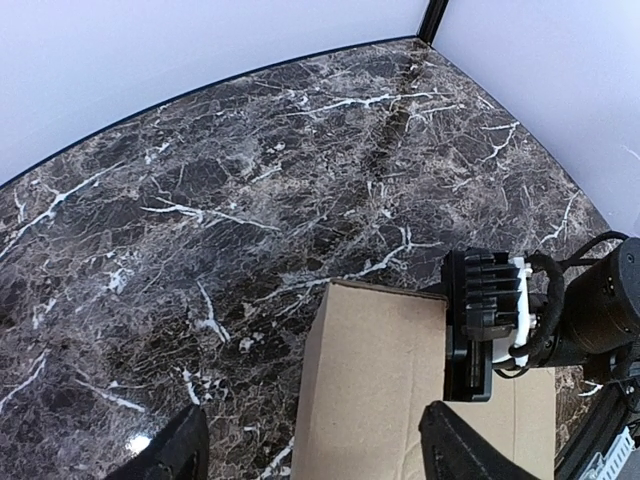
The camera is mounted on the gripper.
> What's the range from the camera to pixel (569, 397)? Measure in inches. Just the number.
12.4
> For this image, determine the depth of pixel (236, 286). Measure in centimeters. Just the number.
34.7
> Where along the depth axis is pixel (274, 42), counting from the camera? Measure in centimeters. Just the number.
51.9
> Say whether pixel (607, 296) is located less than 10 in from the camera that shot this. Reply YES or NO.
YES
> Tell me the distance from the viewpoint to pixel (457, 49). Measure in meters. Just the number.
0.655
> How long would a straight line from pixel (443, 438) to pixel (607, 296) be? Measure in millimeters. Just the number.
146
